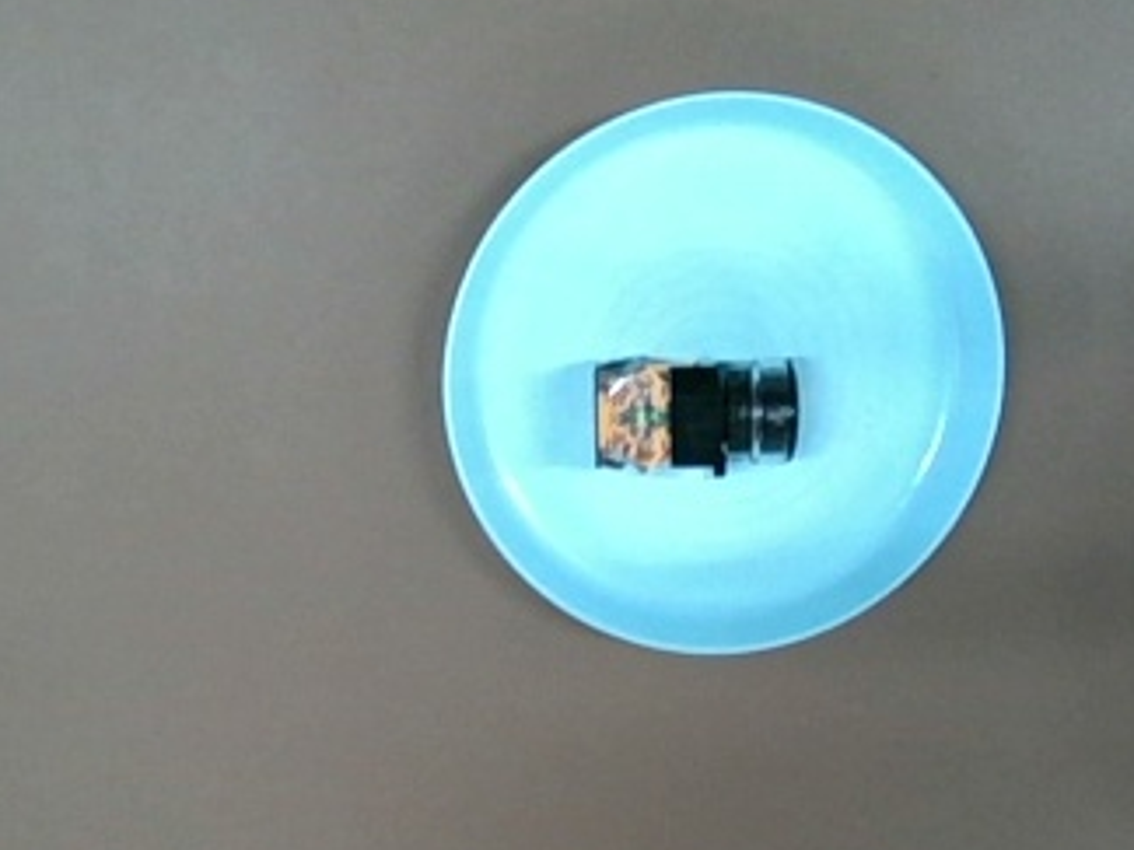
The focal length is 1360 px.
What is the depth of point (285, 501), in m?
0.49
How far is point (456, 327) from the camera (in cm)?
44.9
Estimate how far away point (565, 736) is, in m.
0.51
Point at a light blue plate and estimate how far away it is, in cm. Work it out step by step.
Location: (726, 222)
Opposite edges: (446, 374), (1002, 374)
Apparent size = 1002 − 446 = 556 px
Physical size ≈ 18.6 cm
Depth = focal length × physical size / apparent size = 1360 × 18.6 / 556 = 45.5 cm
